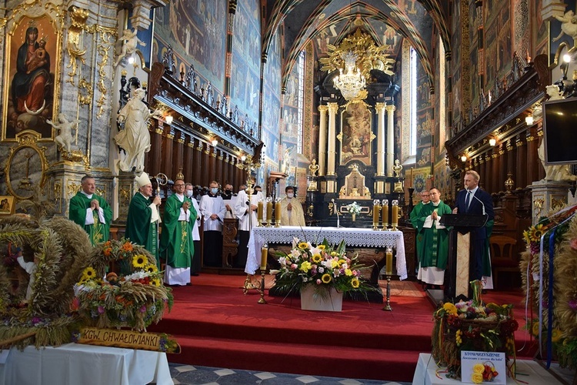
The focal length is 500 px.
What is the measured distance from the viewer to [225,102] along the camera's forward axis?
1692cm

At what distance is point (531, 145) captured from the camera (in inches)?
423

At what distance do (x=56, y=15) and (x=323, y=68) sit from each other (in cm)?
1909

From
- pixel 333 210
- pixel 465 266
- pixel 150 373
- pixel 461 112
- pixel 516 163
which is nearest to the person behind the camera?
pixel 150 373

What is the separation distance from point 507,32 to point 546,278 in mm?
11031

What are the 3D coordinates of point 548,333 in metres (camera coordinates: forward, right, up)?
(3.48, 1.81, -0.98)

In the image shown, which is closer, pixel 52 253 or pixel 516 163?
pixel 52 253

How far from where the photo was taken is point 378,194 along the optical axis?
92.5 feet

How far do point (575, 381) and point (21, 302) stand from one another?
430 centimetres

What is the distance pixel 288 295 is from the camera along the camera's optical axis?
766 centimetres

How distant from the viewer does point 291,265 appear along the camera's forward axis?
6.47 metres

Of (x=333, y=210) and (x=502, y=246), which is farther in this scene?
(x=333, y=210)

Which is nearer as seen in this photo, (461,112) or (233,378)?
(233,378)

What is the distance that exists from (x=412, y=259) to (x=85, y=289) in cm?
780

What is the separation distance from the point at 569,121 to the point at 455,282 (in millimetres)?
2228

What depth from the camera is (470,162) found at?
1700cm

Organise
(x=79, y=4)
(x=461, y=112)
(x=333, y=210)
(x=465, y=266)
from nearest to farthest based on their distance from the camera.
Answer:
(x=465, y=266)
(x=79, y=4)
(x=461, y=112)
(x=333, y=210)

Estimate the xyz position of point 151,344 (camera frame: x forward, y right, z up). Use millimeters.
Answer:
(3908, -1073, -1187)

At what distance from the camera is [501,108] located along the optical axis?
1261 centimetres

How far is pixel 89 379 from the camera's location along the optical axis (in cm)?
378

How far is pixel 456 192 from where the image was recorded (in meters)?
18.5

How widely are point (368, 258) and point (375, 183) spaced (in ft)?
70.1

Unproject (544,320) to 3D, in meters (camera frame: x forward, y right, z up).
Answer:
(3.78, 1.93, -0.97)
